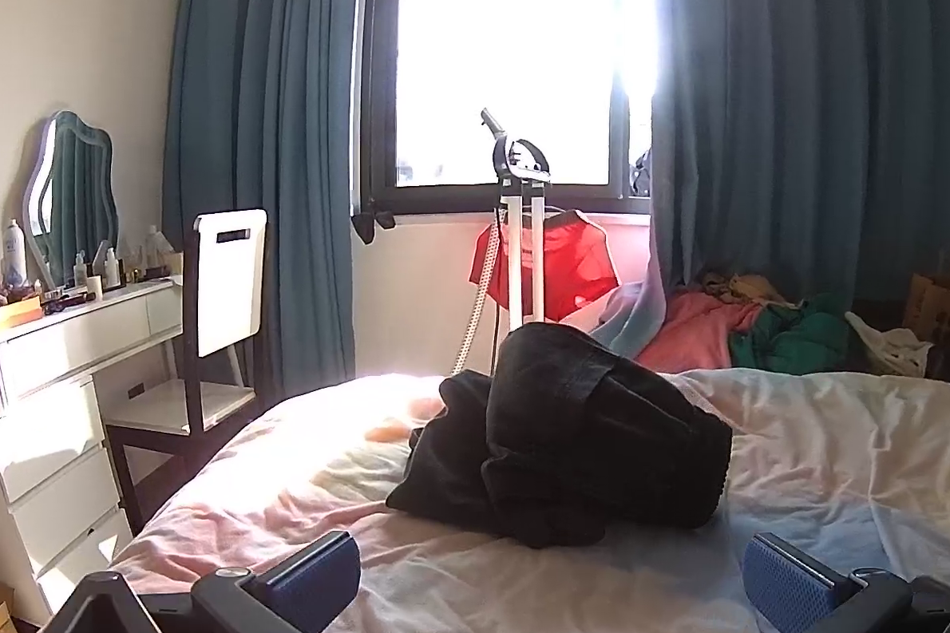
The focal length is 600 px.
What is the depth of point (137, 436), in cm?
136.3
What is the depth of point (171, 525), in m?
0.500
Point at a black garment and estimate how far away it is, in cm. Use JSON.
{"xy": [575, 438], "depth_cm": 54.3}
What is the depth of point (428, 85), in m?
1.926
